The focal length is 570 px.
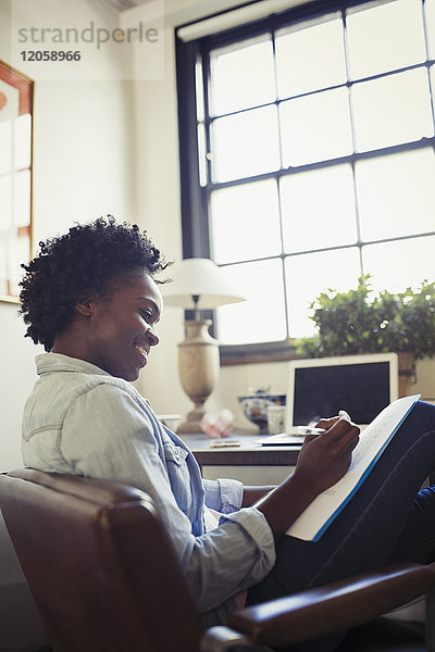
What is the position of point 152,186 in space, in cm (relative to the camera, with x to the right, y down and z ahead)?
(-32, -70, 282)

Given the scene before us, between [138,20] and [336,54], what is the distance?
3.40 ft

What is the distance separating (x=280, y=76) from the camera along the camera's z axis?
270cm

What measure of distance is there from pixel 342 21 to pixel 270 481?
6.79 feet

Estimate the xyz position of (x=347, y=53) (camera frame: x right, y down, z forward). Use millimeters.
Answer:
(585, -1226, 2553)

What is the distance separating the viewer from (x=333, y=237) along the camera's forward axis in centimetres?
248

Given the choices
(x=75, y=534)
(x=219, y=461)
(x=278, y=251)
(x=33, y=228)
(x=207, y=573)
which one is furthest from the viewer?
(x=278, y=251)

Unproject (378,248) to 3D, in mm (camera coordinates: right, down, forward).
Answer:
(675, -325, 2371)

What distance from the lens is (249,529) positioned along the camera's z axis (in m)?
0.86

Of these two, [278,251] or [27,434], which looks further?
[278,251]

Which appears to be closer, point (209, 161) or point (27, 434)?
point (27, 434)

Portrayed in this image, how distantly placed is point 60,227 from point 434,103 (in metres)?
1.61

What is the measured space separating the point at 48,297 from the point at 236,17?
219cm

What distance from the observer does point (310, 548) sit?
0.91 metres

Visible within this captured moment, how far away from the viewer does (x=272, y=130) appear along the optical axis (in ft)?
8.84

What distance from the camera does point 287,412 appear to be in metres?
1.83

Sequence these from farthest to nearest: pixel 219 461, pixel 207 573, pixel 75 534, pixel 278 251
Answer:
pixel 278 251, pixel 219 461, pixel 207 573, pixel 75 534

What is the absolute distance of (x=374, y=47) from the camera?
2.49 metres

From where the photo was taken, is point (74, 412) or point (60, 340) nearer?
point (74, 412)

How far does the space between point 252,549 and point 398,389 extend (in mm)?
1126

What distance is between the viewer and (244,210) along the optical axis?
271cm

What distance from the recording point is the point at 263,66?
2750 mm

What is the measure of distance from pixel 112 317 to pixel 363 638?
70 cm
